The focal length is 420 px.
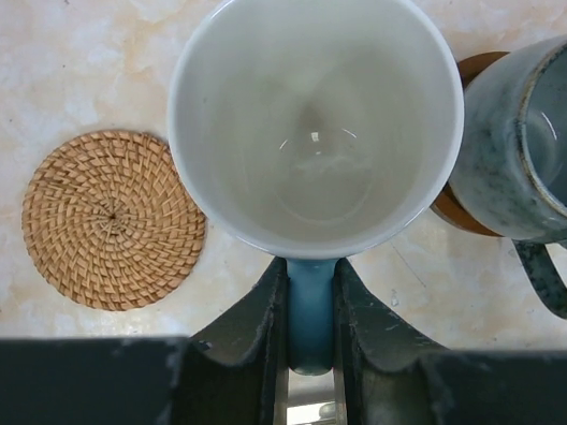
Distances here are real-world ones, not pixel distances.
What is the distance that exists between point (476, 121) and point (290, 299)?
0.399 ft

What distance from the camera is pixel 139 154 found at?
0.827ft

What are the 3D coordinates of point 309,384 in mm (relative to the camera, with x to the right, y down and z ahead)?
(16, 105, 255)

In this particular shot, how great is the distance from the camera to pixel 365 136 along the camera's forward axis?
150mm

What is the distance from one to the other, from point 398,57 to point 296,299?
0.076 meters

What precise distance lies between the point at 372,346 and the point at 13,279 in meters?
0.259

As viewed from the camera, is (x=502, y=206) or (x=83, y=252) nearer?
(x=502, y=206)

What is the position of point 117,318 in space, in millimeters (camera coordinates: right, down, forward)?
(-100, 64, 258)

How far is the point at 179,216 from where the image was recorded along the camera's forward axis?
0.252m

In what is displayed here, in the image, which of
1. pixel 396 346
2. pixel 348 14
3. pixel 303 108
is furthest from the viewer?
pixel 303 108

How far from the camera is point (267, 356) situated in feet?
0.229

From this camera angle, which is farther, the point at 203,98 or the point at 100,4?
the point at 100,4

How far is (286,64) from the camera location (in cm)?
13.3

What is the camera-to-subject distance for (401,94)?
0.127 m

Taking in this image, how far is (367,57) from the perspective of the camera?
0.416 feet

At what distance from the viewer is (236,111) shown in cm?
13.2

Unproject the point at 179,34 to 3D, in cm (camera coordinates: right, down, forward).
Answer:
(-6.2, -10.6, 25.4)

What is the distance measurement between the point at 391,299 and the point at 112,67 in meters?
0.219

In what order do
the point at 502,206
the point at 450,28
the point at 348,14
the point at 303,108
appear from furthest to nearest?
the point at 450,28 > the point at 502,206 > the point at 303,108 > the point at 348,14

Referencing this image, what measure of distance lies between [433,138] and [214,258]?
170 millimetres

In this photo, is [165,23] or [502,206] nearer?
[502,206]

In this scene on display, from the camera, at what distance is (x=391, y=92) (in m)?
0.130

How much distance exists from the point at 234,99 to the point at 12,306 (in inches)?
8.56
